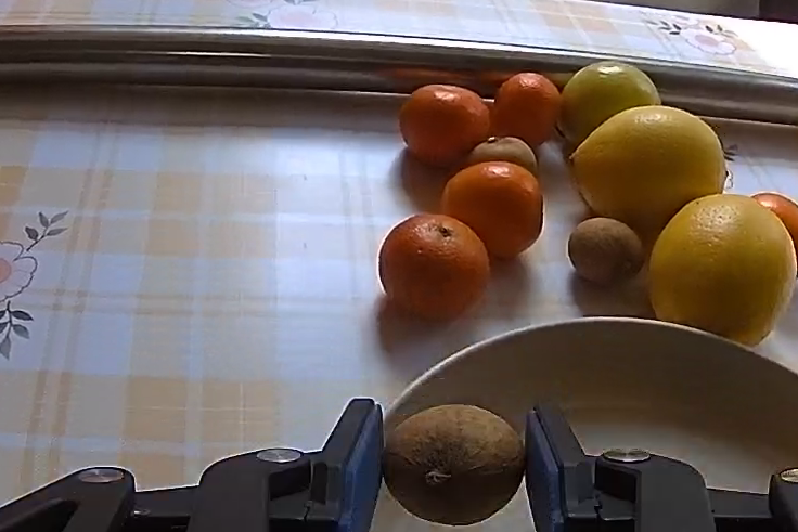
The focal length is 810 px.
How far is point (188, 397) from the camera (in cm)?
23.7
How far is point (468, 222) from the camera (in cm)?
29.7
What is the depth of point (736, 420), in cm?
25.6
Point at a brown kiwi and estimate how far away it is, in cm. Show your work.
Pixel: (454, 463)
Endpoints: (454, 404), (454, 527)
Apparent size = 527 - 404 = 123 px
Real size ≈ 2.1 cm
Depth = focal length · real size / apparent size = 810 · 2.1 / 123 = 13.8 cm
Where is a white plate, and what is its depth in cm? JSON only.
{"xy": [682, 373], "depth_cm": 25.9}
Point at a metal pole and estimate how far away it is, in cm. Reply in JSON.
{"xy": [140, 52], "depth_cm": 34.0}
